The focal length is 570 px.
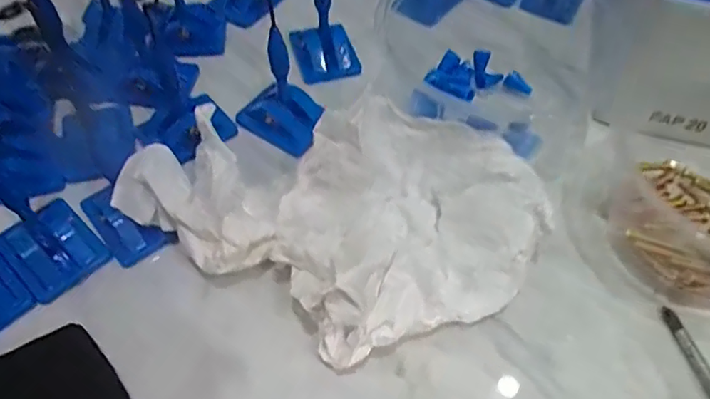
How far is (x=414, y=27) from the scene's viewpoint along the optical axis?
0.350m

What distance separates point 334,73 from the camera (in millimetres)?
316

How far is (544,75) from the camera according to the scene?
330 millimetres

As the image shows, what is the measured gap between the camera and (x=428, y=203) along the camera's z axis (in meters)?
0.263

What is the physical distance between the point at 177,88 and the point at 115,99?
0.031 meters

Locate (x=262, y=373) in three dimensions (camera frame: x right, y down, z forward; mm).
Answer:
(-37, 69, 224)

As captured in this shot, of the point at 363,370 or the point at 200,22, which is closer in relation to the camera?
the point at 363,370

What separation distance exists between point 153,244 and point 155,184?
3.2cm

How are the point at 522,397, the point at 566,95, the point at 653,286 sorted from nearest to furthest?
the point at 522,397 → the point at 653,286 → the point at 566,95

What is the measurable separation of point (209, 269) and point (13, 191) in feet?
0.344

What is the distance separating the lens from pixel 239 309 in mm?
241

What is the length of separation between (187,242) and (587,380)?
0.171 m

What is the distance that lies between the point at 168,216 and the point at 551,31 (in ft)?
0.850

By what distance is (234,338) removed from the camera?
23.3cm

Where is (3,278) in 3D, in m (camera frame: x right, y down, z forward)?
(-0.143, 0.032, 0.231)

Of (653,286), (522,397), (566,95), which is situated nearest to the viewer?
(522,397)

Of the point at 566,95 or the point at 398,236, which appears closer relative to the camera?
the point at 398,236

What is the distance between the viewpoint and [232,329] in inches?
9.28

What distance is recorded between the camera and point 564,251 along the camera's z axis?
0.259 meters

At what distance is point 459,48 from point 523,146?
0.276 feet

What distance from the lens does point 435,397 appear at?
22.1cm

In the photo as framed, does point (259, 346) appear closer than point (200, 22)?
Yes

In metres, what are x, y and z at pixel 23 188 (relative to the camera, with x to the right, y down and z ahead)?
(-0.153, -0.005, 0.260)
